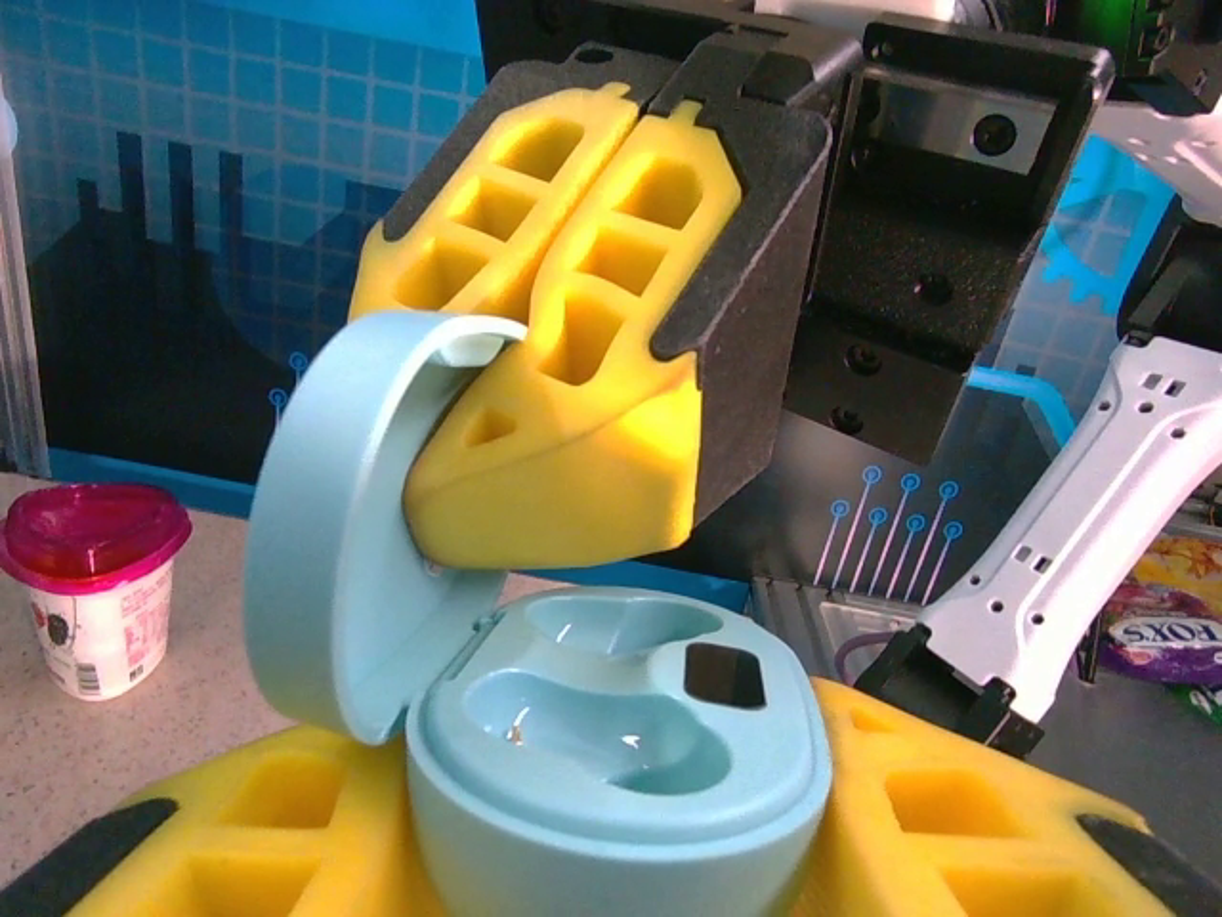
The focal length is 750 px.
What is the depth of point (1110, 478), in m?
0.354
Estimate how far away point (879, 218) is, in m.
0.114
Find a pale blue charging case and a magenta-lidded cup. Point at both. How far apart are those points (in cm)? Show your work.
Pale blue charging case: pixel (621, 736), depth ≈ 6.9 cm
Magenta-lidded cup: pixel (94, 585), depth ≈ 40.0 cm
Difference in the image plane ≈ 28.5 cm
Depth difference = 40.0 − 6.9 = 33.1 cm
Straight-line distance = √(difference in the image plane² + depth difference²) = √(28.5² + 33.1²) = 43.7 cm
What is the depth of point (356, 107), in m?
0.594
